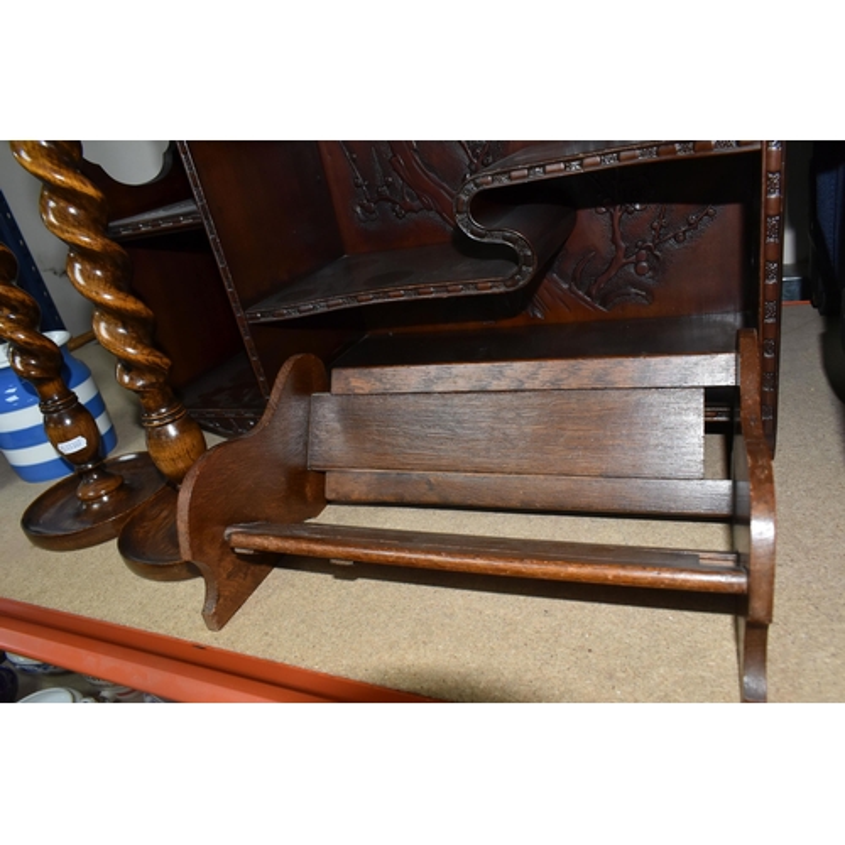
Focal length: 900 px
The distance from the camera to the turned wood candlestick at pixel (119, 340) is 0.67 m.
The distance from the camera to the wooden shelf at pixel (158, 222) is 0.75 m.
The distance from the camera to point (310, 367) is 0.70 m.
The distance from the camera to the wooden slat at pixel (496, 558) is 0.53 m.
